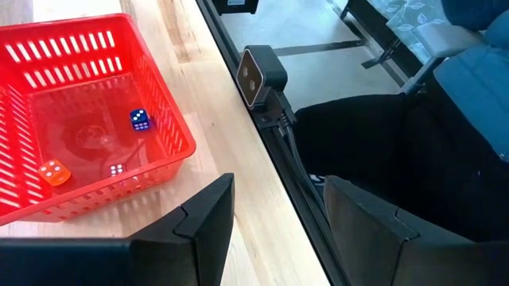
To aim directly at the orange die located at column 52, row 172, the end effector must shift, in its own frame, down.
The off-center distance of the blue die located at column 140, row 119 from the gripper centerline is 11.1cm left.
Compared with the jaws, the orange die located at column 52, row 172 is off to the left.
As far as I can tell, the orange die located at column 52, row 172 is 18.4cm from the camera.
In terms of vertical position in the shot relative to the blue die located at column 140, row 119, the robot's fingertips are further down.
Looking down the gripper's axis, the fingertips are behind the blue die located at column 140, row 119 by 11.9cm.
